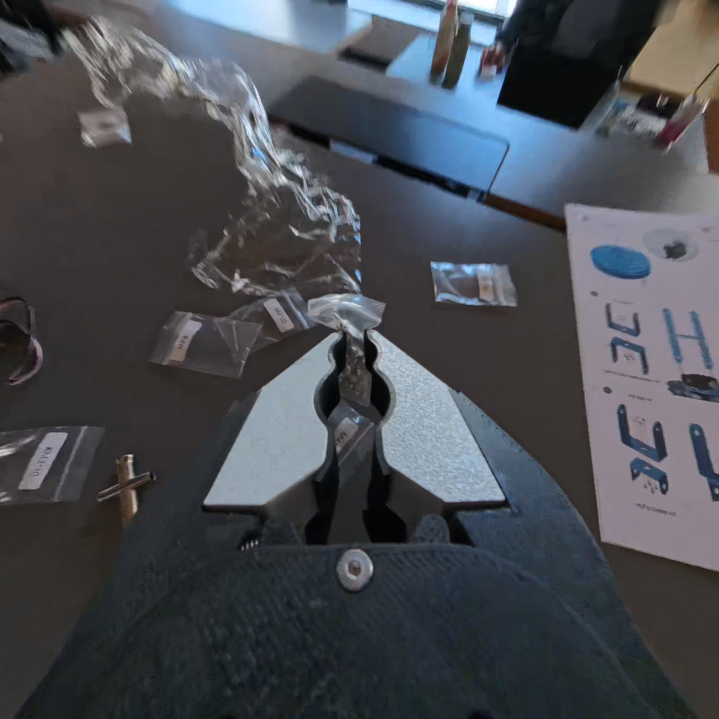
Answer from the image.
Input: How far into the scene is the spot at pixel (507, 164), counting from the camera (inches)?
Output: 12.3 inches
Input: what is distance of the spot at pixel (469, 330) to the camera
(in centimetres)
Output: 22.2 centimetres
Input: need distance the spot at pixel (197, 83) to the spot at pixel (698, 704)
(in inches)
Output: 24.0 inches
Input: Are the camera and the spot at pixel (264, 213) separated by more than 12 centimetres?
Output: yes
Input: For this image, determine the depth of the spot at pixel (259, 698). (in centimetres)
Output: 3.8 centimetres
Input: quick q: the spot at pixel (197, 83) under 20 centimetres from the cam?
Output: no
